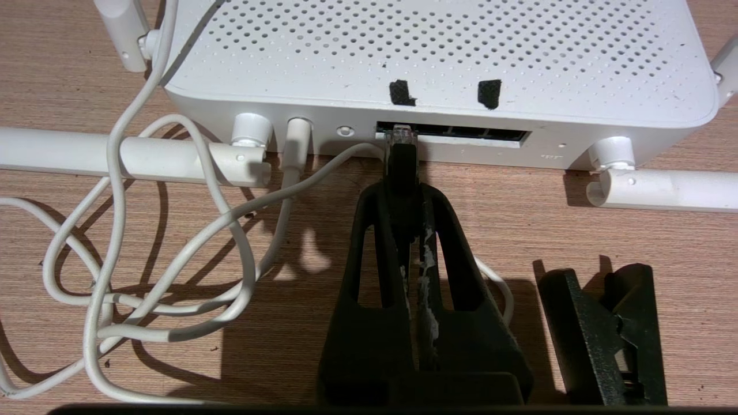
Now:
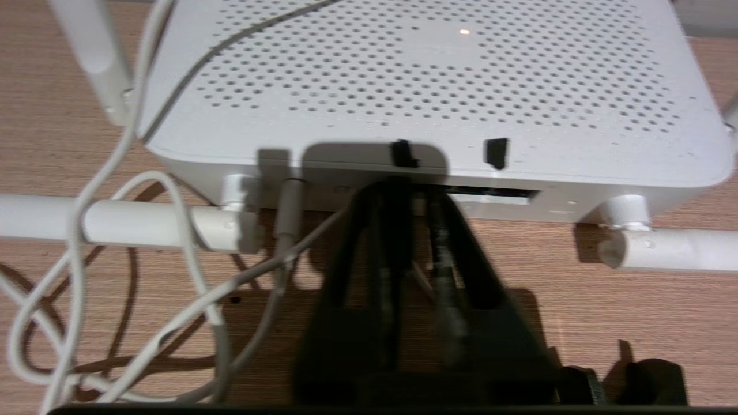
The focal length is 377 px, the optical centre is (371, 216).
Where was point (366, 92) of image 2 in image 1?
[367, 37]
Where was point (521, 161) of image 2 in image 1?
[513, 101]
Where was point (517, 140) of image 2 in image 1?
[510, 82]
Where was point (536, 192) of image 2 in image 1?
[527, 134]
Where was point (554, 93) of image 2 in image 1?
[547, 39]
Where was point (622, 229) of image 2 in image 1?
[608, 168]
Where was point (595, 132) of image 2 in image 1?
[585, 75]
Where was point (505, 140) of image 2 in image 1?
[498, 82]
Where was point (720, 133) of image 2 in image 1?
[708, 78]
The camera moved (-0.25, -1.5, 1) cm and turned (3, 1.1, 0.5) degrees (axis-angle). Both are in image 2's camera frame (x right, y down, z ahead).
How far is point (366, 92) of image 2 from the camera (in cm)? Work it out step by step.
Match in image 1: (367, 37)
Lens distortion: small
With the camera's turn undone = (367, 37) rotated by (-3, -1.1, -0.5) degrees = (358, 61)
Shift in y = 61 - 92 = -31 px
Pixels from centre = 61 - 216 = -155 px
Depth = (focal length × move down - pixels from centre × move ahead) / shift = (377 × (-1.5) - (-155) × 1) / (-31) = (-565.5 - (-155)) / (-31) = -410.5 / (-31) = 13.2 cm
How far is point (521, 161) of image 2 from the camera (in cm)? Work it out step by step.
Match in image 1: (513, 101)
Lens distortion: small
With the camera's turn undone = (513, 101) rotated by (-3, -1.1, -0.5) degrees = (502, 122)
Shift in y = 122 - 161 = -39 px
Pixels from centre = 122 - 216 = -94 px
Depth = (focal length × move down - pixels from centre × move ahead) / shift = (377 × (-1.5) - (-94) × 1) / (-39) = (-565.5 - (-94)) / (-39) = -471.5 / (-39) = 12.1 cm
